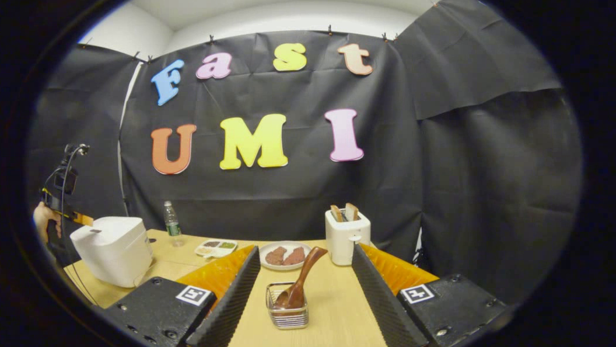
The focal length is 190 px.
Prompt: Which one's further back, the point at (x=206, y=197) or the wooden spoon at (x=300, y=282)?
Response: The point at (x=206, y=197).

Prompt: How far off is the point at (x=274, y=310) from whoever took this picture? Report lengths in inches.
Response: 10.3 in.

Prompt: How far off is the point at (x=381, y=141) from the wooden spoon at (x=300, y=282)? Report lengths in inches.
Response: 34.6 in.

Prompt: How far does the point at (x=147, y=162) lie from the point of view of this shot? Report lengths in inches.
Response: 34.3 in.

Prompt: dist the point at (x=274, y=310) to the point at (x=206, y=197)? Report lengths in inches.
Response: 33.7 in.

